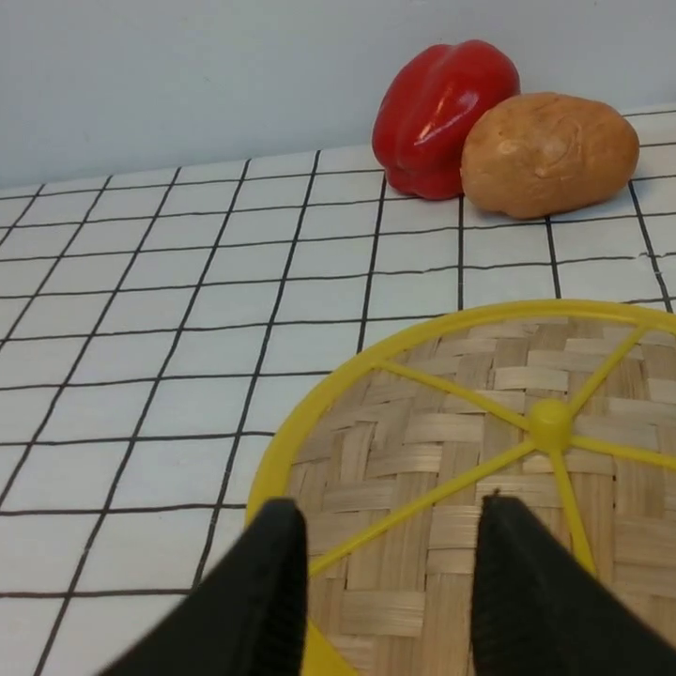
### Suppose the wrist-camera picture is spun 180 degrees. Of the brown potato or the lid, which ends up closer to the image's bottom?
the brown potato

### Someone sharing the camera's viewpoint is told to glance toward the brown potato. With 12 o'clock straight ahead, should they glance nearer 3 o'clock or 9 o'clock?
3 o'clock

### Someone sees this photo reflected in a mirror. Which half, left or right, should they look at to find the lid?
left

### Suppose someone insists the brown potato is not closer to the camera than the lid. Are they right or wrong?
right

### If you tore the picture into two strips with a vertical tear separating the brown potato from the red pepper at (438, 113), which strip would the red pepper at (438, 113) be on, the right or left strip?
left

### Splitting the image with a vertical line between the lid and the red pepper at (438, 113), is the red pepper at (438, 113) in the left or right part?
left

